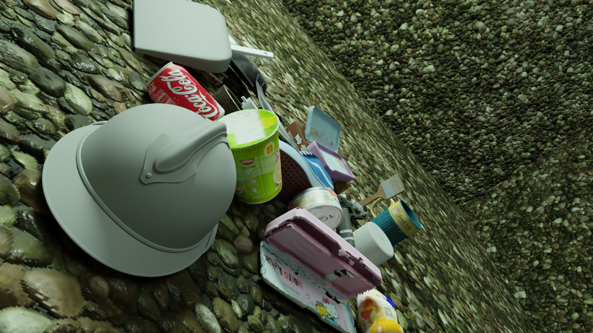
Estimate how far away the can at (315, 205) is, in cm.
70.4
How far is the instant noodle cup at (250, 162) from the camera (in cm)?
59.3
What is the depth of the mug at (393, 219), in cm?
102.0
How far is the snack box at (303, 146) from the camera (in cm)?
96.8
